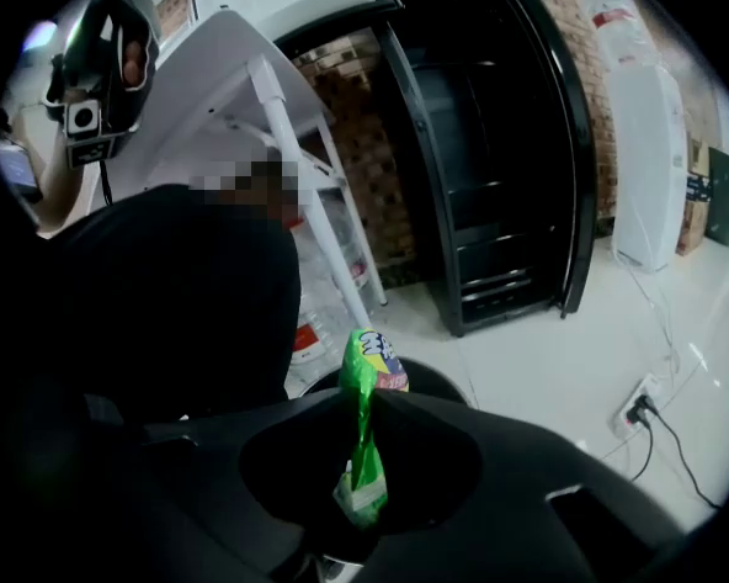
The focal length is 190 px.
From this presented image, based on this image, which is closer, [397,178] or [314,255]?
[314,255]

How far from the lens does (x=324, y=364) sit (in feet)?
1.505

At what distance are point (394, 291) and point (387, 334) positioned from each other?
0.263 m

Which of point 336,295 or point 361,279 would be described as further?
point 361,279

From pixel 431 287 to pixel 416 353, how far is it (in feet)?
1.097

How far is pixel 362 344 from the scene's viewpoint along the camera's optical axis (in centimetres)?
12.6

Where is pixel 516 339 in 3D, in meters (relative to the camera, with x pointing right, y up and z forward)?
(0.410, -0.130, 0.409)

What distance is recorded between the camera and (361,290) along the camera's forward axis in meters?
0.659

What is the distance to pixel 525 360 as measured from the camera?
0.357 metres

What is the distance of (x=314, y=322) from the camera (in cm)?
41.6

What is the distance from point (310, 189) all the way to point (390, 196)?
0.488 metres

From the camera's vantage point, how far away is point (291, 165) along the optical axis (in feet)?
0.765

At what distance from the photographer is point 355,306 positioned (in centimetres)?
37.5

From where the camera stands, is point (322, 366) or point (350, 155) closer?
point (322, 366)

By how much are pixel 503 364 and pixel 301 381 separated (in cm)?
54.2

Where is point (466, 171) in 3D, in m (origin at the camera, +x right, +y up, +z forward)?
(0.346, 0.410, 0.523)

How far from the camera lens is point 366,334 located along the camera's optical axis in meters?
0.131

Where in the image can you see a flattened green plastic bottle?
(363, 454)
